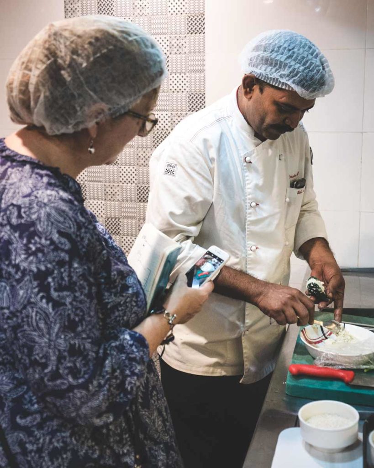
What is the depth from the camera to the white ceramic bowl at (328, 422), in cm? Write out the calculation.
Edges: (299, 424), (358, 424)
Actual size parallel to the image plane ≈ 11.2 cm
Size in pixels = 358 − 299 = 59 px
Focal length ≈ 500 px
Distance = focal length × actual size ÷ size in pixels = 500 × 11.2 ÷ 59 = 94.9 cm
